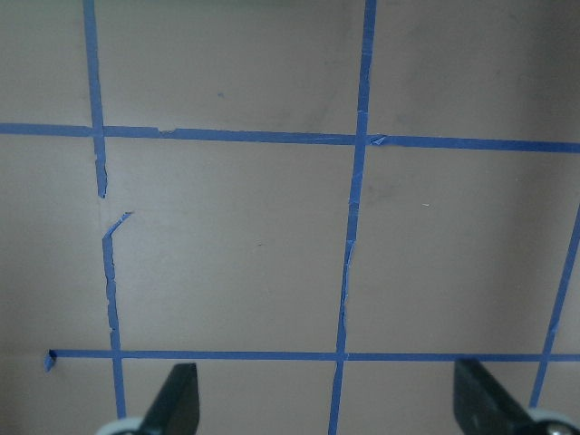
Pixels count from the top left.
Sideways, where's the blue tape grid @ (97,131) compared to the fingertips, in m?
0.193 meters to the left.
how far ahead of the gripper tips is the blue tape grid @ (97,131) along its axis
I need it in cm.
23.8 centimeters.
